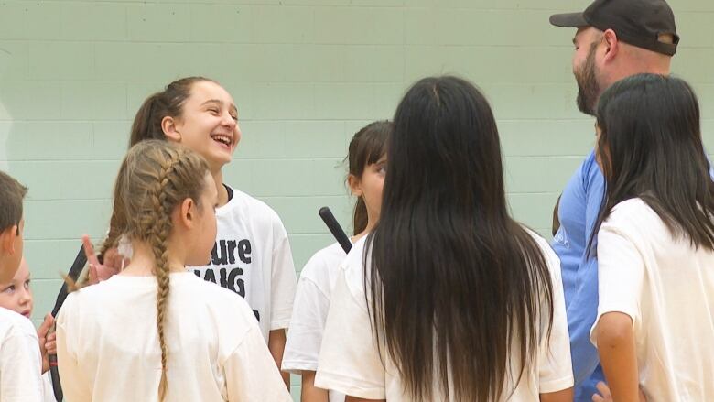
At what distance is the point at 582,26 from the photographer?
21.8 ft

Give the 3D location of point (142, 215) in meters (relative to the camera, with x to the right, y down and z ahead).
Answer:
(-0.45, 0.03, 4.05)

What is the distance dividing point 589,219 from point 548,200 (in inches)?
197

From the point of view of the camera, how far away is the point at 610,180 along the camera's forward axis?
14.9ft

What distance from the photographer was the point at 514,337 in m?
3.87

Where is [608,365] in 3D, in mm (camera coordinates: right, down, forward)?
(532, 349, 4059)

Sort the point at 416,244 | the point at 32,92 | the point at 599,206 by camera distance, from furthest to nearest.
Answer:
the point at 32,92 → the point at 599,206 → the point at 416,244

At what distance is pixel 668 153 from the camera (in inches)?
171

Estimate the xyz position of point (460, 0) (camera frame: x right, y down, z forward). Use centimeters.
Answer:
(53, -103, 985)

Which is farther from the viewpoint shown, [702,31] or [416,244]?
[702,31]

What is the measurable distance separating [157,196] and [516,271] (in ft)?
2.58

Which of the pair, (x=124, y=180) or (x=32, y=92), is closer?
(x=124, y=180)

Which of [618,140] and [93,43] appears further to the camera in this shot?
[93,43]

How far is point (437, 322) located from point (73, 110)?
5.56m

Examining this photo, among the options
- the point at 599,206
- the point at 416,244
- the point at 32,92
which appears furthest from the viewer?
the point at 32,92

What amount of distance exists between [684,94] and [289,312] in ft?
7.08

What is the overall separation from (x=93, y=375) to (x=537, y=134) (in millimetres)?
6294

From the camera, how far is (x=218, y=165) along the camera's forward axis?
20.2 ft

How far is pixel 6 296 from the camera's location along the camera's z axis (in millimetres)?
6285

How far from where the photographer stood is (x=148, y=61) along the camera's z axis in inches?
362

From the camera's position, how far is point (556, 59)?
10.1 meters

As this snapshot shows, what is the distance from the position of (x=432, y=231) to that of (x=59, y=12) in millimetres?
5511

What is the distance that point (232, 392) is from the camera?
3965 mm
